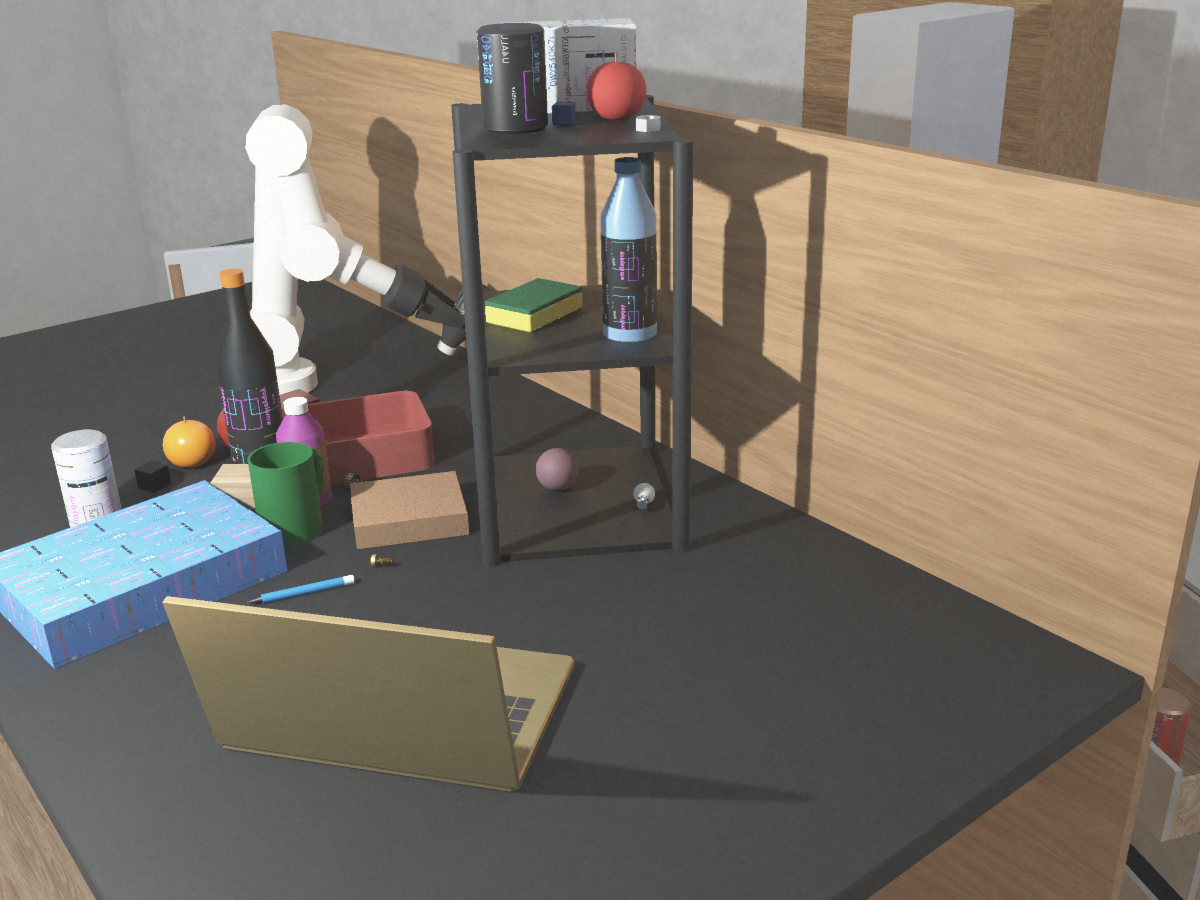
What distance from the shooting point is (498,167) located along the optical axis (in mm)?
1948

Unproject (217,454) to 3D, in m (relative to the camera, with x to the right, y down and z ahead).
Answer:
(-0.560, 0.007, 1.819)

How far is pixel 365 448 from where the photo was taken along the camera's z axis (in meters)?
1.714

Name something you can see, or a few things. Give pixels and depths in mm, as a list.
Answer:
- ball (557, 469): 1630 mm
- nut (648, 123): 1366 mm

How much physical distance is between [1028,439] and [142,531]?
3.354 feet

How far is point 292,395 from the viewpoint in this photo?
1.866m

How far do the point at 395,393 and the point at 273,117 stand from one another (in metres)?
0.439

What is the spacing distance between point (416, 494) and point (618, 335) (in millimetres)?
354

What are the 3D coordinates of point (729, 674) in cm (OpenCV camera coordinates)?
(13.5, 23.5, 129.9)

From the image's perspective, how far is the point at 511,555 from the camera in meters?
1.517

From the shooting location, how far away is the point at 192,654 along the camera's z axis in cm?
112.9

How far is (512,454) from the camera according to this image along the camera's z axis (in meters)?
1.795

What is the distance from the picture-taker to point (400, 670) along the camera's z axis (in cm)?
107.3

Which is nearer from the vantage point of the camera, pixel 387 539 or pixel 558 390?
pixel 387 539

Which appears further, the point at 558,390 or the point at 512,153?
the point at 558,390

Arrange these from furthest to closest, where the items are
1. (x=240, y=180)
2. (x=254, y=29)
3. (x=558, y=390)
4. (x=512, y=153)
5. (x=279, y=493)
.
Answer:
1. (x=240, y=180)
2. (x=254, y=29)
3. (x=558, y=390)
4. (x=279, y=493)
5. (x=512, y=153)

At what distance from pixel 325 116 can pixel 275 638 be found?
1.525 meters

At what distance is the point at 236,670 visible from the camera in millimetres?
1128
